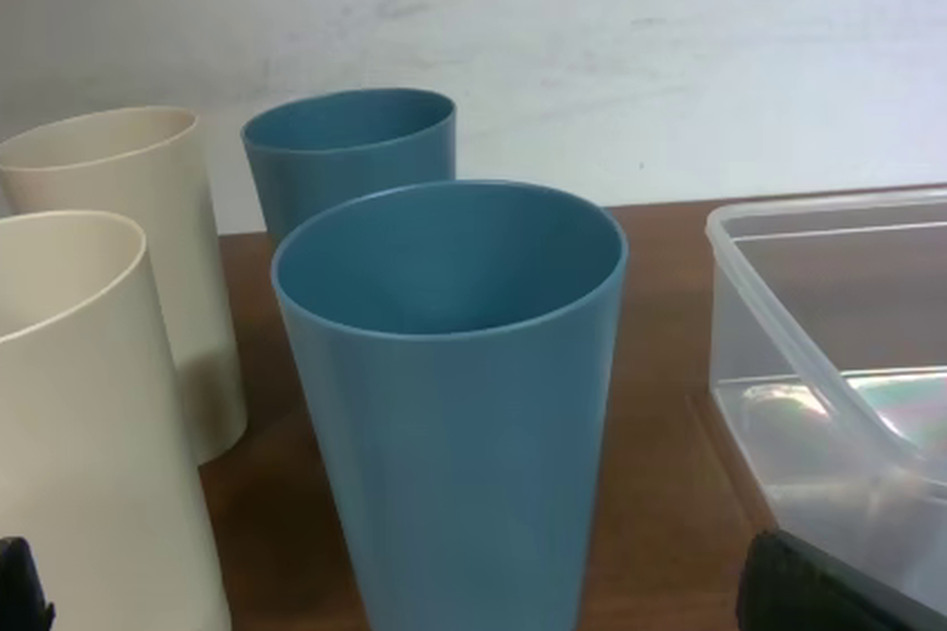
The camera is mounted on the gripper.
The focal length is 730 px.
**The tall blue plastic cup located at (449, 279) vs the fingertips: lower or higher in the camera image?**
higher

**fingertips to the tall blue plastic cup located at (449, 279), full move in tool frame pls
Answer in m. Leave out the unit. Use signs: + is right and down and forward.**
[+0.017, +0.023, +0.151]

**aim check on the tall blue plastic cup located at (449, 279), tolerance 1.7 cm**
no

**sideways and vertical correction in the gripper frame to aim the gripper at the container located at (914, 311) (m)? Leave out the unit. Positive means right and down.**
[+0.259, +0.085]

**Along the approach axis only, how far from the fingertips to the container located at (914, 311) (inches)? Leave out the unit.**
10.1

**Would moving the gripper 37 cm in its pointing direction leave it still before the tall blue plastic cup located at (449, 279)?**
no

